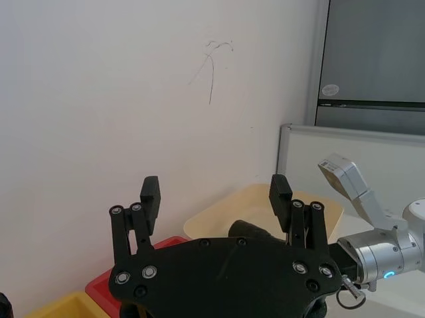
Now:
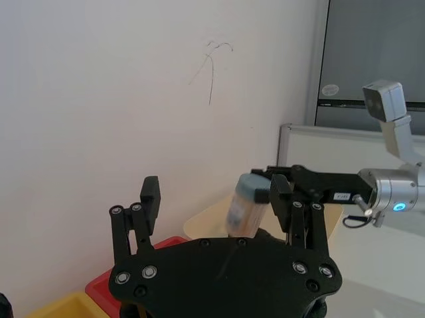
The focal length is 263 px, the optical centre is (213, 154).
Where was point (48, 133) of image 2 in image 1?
[48, 133]
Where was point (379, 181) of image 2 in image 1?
moved
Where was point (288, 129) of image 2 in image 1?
[288, 129]
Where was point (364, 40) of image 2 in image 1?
[365, 40]
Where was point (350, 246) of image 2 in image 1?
hidden
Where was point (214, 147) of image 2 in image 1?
[214, 147]
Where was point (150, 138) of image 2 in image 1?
[150, 138]
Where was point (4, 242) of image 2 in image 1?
[5, 242]
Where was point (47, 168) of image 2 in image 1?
[47, 168]
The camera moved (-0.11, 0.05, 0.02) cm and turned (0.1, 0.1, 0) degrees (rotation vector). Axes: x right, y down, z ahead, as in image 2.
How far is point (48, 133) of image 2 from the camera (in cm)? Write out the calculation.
Match in image 1: (48, 133)
Lens distortion: small
With the camera's turn undone = (48, 133) rotated by (-0.1, -0.1, 0) degrees = (47, 133)
Parallax in x = 47 - 48 = -1 px, too small to triangulate
Estimated depth: about 34.3 cm
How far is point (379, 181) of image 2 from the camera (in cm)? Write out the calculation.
Match in image 1: it moved, so can't triangulate
Estimated depth: about 30.6 cm
